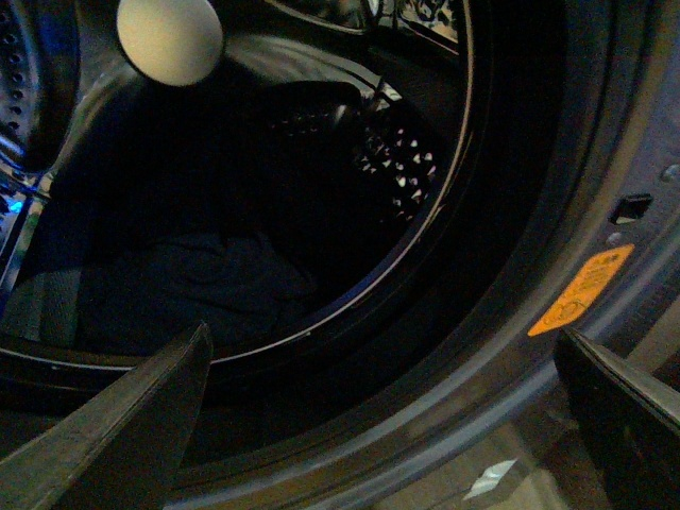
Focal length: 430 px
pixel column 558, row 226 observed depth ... 190 millimeters.
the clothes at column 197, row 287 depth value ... 364 millimeters.
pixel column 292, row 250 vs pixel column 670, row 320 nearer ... Pixel column 670, row 320.
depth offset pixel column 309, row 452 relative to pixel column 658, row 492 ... 204 millimeters.
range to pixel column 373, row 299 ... 317 millimeters.
